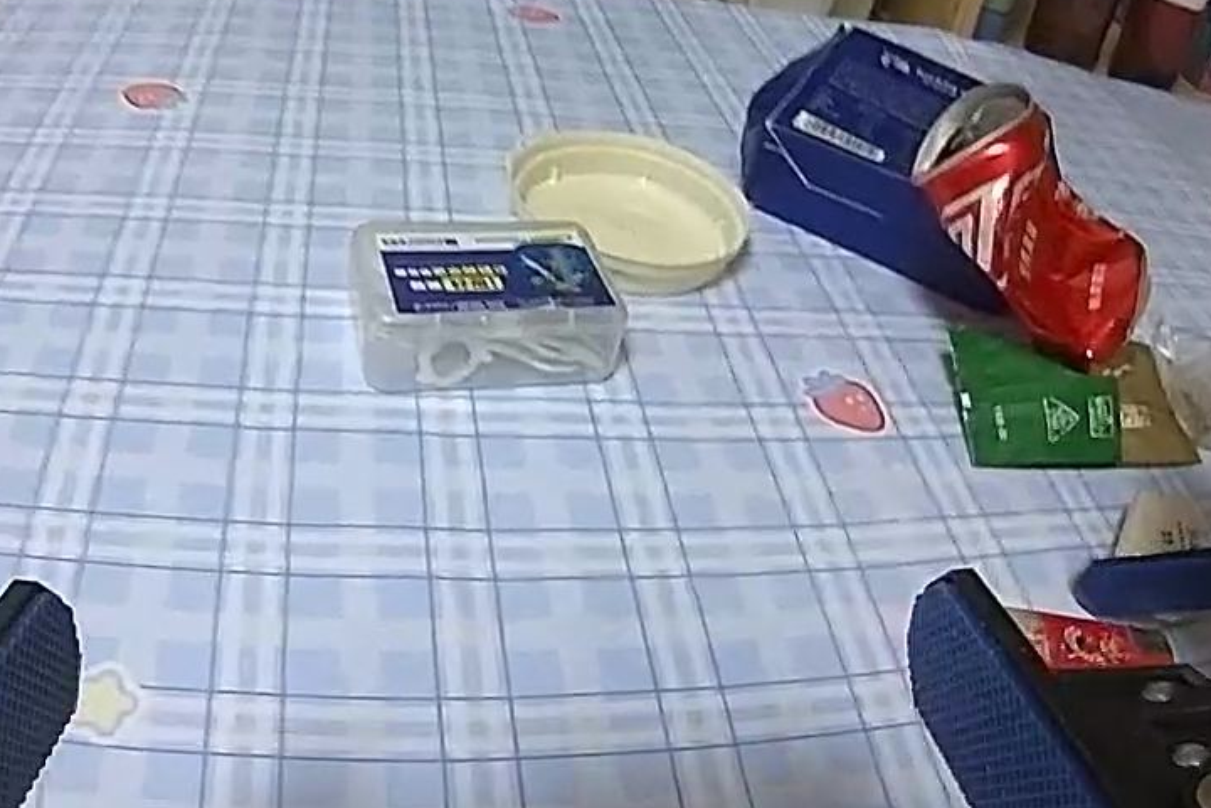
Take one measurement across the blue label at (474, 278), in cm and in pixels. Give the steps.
Actual size ≈ 6.6 cm
Edges: (384, 278), (601, 278)
Size in the image = 601 - 384 = 217 px
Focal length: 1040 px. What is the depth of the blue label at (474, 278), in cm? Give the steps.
Depth = focal length * actual size / size in the image = 1040 * 6.6 / 217 = 31.6 cm
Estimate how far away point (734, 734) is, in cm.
22.1
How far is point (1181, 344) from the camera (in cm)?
34.4
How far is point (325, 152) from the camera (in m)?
0.410
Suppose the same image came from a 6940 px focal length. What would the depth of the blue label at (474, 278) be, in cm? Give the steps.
Depth = focal length * actual size / size in the image = 6940 * 6.6 / 217 = 211.1 cm
